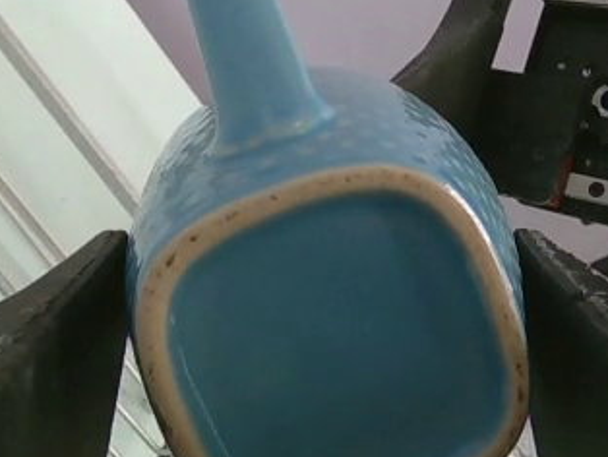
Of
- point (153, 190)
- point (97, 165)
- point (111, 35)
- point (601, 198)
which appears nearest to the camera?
point (153, 190)

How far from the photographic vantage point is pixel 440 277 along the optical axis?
0.340 feet

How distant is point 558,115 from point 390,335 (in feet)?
0.68

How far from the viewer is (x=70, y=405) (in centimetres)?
11.0

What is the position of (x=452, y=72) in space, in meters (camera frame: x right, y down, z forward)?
(0.054, -0.057, 0.269)

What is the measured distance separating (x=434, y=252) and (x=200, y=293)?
0.104ft

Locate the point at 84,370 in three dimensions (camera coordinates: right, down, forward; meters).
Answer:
(-0.032, 0.021, 0.115)

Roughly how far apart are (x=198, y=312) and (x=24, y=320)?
0.88 inches

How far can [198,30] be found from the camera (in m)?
0.12

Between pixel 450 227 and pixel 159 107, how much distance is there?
635mm

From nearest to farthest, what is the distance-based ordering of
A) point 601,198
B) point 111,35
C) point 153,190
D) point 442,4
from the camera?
point 153,190 → point 601,198 → point 111,35 → point 442,4

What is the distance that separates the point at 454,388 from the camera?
0.352 ft

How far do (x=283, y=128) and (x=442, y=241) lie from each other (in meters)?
0.03

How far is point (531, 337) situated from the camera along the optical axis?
0.13 metres

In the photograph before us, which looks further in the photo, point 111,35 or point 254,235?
point 111,35

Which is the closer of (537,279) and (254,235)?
(254,235)

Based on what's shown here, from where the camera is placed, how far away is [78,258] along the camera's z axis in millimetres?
128

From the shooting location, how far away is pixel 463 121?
293 mm

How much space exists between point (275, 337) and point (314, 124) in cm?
3.2

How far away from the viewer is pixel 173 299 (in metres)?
0.10

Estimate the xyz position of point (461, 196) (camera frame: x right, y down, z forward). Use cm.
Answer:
(2.2, -0.4, 10.3)

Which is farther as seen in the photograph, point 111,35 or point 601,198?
point 111,35

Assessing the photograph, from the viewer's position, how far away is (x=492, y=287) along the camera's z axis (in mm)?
104
